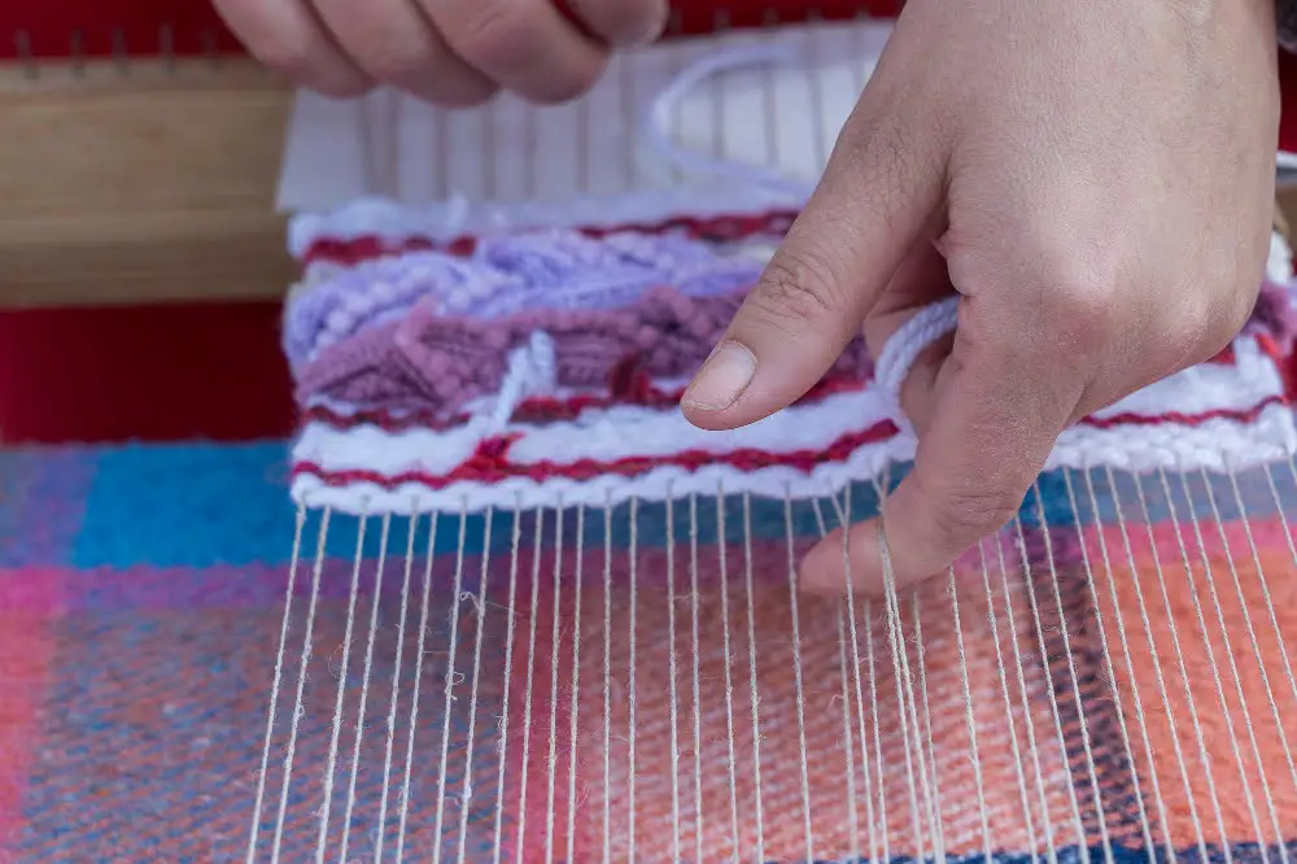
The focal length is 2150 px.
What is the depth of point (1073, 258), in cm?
36.6
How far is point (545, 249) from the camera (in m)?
0.456
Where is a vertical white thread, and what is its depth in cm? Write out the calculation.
Location: (1212, 655)
Edges: (1161, 468), (1266, 862)
Span in the image = sqrt((1266 - 1161)^2 + (862 - 468)^2) = 408 px
True span: about 7.5 cm
Depth = focal length * true span / span in the image = 2150 * 7.5 / 408 = 39.5 cm
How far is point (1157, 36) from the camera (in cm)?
38.8
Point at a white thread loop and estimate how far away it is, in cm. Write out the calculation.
Location: (710, 162)
Edges: (702, 59), (732, 179)
Span in the image = sqrt((732 - 702)^2 + (179 - 59)^2) = 124 px
True span: about 2.8 cm
Depth = focal length * true span / span in the image = 2150 * 2.8 / 124 = 48.5 cm
